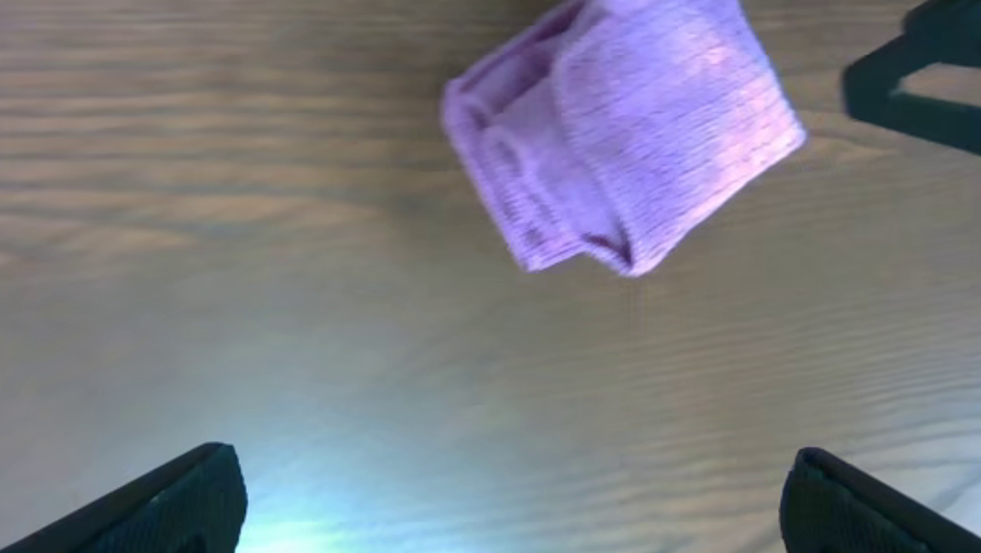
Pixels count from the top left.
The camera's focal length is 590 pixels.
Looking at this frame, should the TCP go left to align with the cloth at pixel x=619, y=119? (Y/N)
N
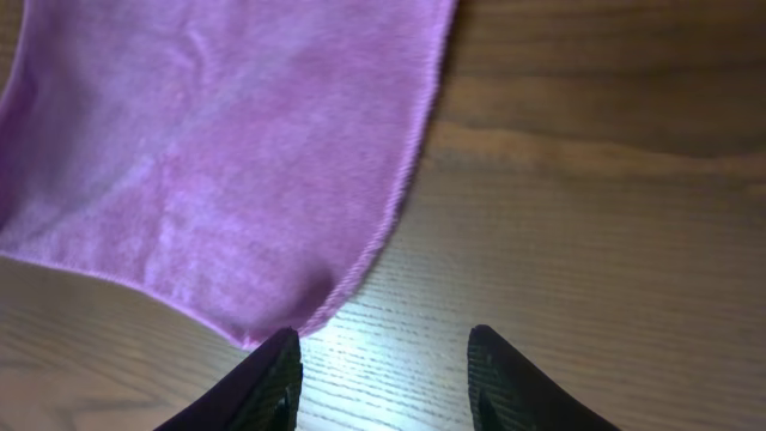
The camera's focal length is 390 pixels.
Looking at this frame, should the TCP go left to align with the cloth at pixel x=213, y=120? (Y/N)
Y
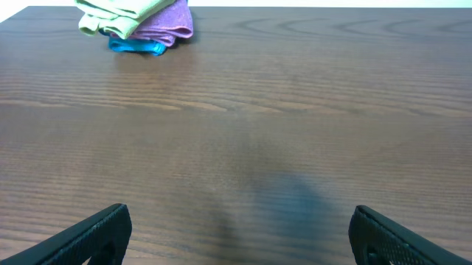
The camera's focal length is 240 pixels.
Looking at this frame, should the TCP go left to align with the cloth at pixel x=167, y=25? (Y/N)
Y
